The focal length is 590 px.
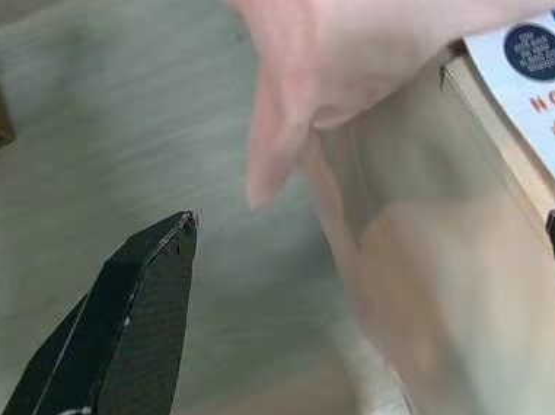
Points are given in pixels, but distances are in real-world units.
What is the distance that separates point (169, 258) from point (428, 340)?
190 millimetres

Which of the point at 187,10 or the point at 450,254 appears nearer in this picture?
the point at 450,254

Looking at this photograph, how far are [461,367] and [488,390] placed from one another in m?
0.01

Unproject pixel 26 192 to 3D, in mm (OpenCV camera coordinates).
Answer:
(-352, -22, 848)

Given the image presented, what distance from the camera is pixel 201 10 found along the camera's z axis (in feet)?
2.81

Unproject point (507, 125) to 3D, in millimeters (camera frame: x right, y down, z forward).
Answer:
(102, -36, 251)

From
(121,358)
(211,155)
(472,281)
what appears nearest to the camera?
(121,358)

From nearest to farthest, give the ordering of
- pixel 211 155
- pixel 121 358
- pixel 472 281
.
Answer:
pixel 121 358 → pixel 472 281 → pixel 211 155

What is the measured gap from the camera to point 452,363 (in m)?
0.24

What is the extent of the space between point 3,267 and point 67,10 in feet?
1.27

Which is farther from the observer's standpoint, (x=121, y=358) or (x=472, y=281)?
(x=472, y=281)

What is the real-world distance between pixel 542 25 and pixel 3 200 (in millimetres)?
783

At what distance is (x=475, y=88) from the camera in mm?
261

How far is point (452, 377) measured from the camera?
0.25m

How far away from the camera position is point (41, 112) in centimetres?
86.2

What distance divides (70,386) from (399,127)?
217 mm

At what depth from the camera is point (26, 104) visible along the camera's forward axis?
2.846ft

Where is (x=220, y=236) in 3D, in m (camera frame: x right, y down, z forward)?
(-0.075, 0.037, 0.787)

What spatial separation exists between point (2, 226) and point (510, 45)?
772 mm

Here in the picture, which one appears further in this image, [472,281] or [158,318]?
[472,281]

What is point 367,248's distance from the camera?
12.39 inches

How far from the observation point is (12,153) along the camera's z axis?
2.819ft

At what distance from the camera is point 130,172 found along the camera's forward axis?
82.5 cm
